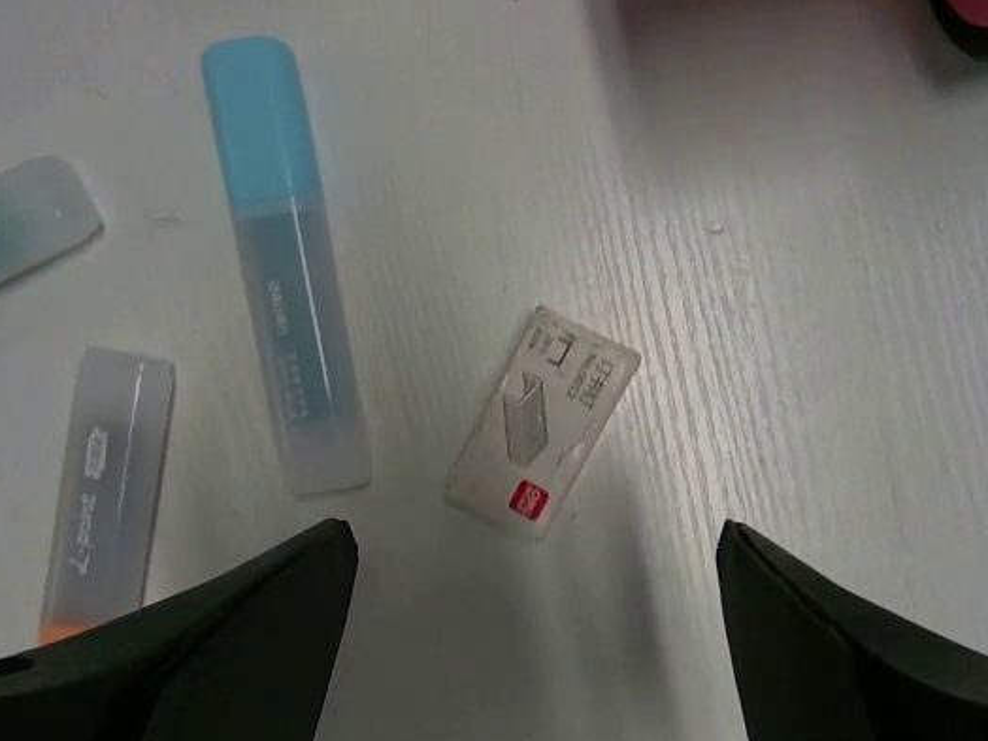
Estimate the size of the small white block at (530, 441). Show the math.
Actual size ≈ 5.5 cm
Endpoints: (488, 519), (591, 332)
Size in the image = sqrt((591 - 488)^2 + (519 - 332)^2) = 213 px
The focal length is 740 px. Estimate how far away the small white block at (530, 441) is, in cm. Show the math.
Depth = focal length * actual size / size in the image = 740 * 5.5 / 213 = 19.1 cm
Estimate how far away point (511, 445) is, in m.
0.191
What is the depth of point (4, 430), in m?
0.204
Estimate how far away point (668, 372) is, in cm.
20.7
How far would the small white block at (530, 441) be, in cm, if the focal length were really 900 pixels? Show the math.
Depth = focal length * actual size / size in the image = 900 * 5.5 / 213 = 23.2 cm
